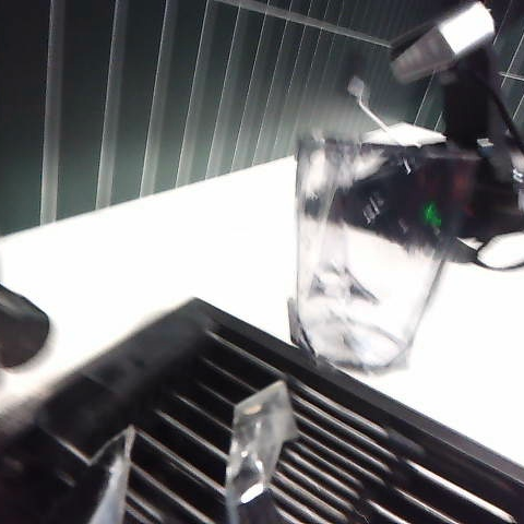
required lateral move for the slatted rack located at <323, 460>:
right
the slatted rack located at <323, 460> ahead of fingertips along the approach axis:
254 millimeters
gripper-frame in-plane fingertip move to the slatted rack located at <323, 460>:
100 millimeters right, 306 millimeters down
